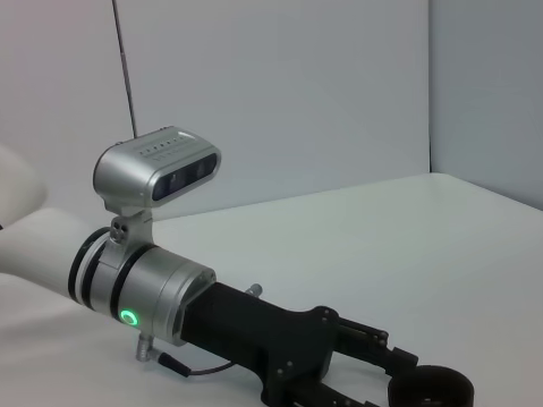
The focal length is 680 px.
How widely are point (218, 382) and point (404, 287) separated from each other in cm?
20.7

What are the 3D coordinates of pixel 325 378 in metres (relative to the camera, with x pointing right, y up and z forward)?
(0.039, -0.124, 0.486)

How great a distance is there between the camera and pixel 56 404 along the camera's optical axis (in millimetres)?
490

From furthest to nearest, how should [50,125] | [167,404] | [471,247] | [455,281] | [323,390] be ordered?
[50,125], [471,247], [455,281], [167,404], [323,390]

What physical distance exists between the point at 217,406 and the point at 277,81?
0.493m

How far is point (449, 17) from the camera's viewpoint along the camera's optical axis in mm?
868

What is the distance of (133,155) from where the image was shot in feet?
1.474

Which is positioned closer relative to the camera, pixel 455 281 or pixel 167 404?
pixel 167 404

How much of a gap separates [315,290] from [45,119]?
1.248 feet

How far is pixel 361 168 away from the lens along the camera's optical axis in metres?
0.938

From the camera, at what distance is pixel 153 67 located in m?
0.812

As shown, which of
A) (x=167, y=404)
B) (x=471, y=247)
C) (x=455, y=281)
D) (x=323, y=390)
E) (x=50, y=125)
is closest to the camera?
(x=323, y=390)

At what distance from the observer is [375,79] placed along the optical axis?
2.968 ft

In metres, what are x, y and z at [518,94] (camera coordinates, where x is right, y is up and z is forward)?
(0.289, 0.127, 0.790)

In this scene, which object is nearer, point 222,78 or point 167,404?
point 167,404

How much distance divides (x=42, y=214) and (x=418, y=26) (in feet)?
1.922

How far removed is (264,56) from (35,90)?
0.874ft

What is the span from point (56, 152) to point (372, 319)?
43.9 centimetres

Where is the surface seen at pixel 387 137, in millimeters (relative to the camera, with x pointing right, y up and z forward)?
(159, 91, 937)

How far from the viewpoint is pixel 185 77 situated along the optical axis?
0.826 m

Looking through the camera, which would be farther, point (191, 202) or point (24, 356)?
point (191, 202)

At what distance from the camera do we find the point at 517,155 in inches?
32.08

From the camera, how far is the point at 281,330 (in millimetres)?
443
